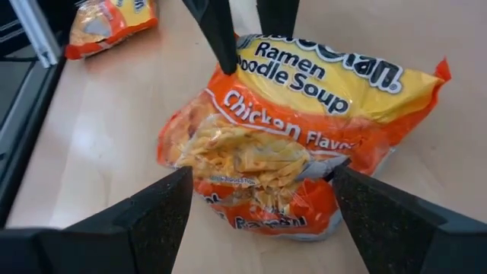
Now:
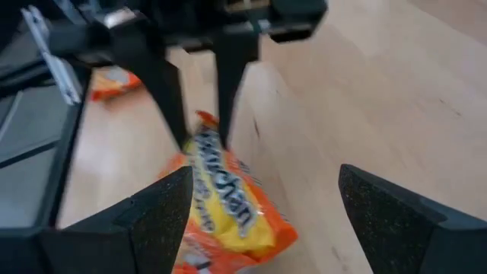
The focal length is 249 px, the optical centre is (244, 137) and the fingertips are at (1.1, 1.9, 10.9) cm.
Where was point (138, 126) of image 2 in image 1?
[126, 89]
